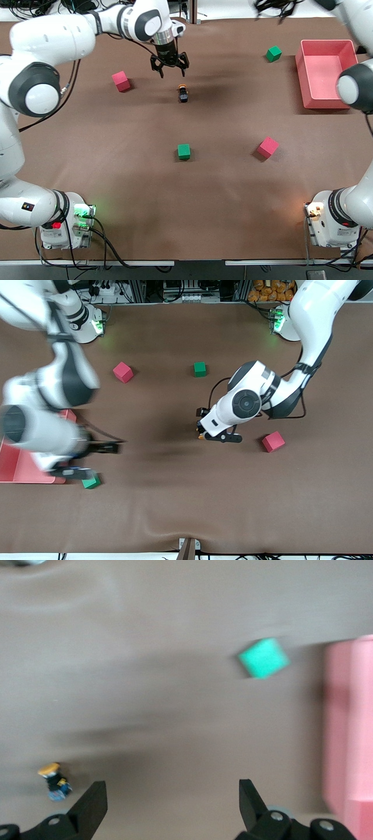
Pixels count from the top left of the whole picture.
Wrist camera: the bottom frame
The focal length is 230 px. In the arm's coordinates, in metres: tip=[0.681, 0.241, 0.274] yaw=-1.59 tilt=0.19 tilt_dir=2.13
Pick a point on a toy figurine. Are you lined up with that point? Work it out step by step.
Toy figurine: pixel (54, 780)
Where the gripper would land: (203, 701)
Error right in the picture ≈ -0.302 m
Error up in the picture ≈ -0.164 m
Picture right, in the arm's axes = (cos(yaw), sin(yaw)) = (cos(-1.59), sin(-1.59)) = (-0.019, -1.000)
Picture up, in the arm's axes = (-sin(yaw), cos(yaw)) = (1.000, -0.019)
Move = error right × picture right + error up × picture up = -0.302 × (-0.019, -1.000) + (-0.164) × (1.000, -0.019) = (-0.158, 0.305) m
New position = tip + move = (0.681, 0.241) + (-0.158, 0.305) = (0.523, 0.546) m
Length of the move = √((-0.158)² + 0.305²) = 0.343 m
Lined up (within 0.02 m)? 0.343 ≥ 0.02, so no
